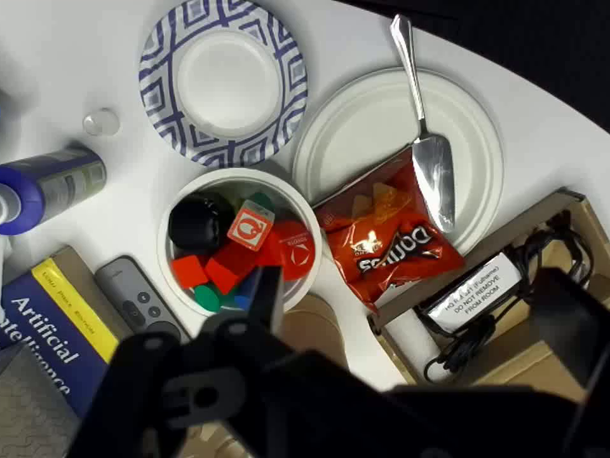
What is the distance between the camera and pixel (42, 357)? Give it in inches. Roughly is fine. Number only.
19

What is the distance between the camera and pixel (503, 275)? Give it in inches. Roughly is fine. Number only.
19

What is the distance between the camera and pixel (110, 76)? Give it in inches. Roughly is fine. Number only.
18

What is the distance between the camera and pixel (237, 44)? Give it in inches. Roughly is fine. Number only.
17

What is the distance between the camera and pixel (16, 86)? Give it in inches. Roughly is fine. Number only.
18

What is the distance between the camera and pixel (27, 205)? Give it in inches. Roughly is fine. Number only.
13

